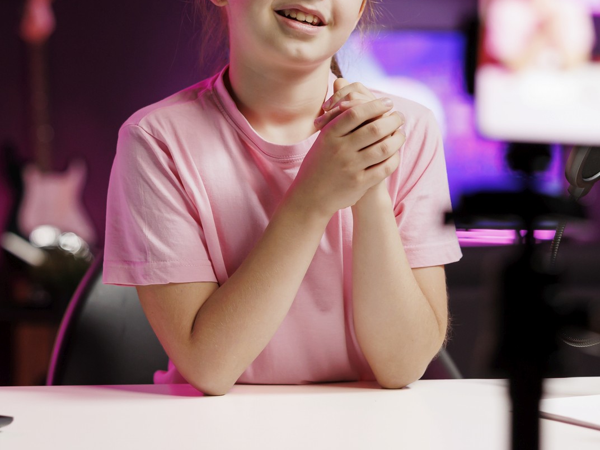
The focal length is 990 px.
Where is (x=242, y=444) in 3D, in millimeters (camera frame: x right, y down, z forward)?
(-44, 165, 751)

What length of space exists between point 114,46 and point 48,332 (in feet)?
4.47

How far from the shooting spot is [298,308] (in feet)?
3.79

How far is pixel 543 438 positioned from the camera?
0.45 metres

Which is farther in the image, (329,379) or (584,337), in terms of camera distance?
(329,379)

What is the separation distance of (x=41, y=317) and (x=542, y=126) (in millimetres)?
2990

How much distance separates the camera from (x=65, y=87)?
4.05 meters

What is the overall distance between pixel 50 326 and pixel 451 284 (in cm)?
158

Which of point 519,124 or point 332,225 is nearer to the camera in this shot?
point 519,124

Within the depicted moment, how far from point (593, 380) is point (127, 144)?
57 centimetres

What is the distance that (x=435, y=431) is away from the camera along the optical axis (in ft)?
2.65

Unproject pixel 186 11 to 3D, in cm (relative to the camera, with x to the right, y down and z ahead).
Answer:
(-47, -87, 399)

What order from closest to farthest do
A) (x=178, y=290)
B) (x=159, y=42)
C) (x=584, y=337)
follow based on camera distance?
(x=584, y=337) < (x=178, y=290) < (x=159, y=42)

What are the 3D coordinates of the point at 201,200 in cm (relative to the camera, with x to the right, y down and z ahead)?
(-11, -3, 111)

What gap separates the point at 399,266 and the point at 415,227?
0.13 m

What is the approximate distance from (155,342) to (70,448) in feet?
1.86

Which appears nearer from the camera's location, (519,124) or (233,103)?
(519,124)

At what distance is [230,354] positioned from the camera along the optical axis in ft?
3.14

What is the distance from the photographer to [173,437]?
77 centimetres

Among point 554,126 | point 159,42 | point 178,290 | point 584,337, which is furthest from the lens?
point 159,42

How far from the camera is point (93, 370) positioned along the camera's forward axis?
3.96ft

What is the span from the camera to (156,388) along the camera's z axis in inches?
38.9

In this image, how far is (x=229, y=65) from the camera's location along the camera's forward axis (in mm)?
1210
